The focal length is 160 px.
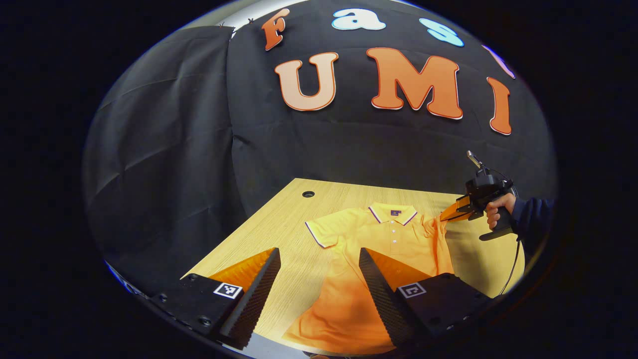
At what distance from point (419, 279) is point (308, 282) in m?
0.319

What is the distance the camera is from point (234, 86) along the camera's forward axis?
0.665m

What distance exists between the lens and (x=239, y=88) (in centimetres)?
66.3

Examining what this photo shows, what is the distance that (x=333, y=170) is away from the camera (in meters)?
0.753

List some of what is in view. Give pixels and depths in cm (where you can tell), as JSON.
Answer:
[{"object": "cable", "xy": [513, 268]}, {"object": "wooden table", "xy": [278, 220], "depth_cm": 55.2}, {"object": "orange polo shirt", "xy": [384, 240], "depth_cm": 41.3}]

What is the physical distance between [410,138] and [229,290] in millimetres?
678

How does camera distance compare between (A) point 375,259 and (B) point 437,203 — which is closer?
(A) point 375,259

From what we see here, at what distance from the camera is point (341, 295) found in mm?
266

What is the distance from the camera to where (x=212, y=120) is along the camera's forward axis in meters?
0.667

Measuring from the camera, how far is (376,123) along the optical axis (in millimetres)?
556

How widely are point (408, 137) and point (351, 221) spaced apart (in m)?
0.424

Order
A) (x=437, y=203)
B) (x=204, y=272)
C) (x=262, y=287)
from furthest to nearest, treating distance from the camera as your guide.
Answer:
(x=437, y=203), (x=204, y=272), (x=262, y=287)

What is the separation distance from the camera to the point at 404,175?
2.037ft

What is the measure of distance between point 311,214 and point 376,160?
0.366 metres

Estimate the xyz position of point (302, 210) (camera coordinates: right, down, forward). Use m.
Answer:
(-0.061, 0.118, 0.603)

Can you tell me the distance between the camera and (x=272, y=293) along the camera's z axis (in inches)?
10.90

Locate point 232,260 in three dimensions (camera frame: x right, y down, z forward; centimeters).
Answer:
(-25.5, 26.0, 36.9)

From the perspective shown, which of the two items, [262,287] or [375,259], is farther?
[375,259]
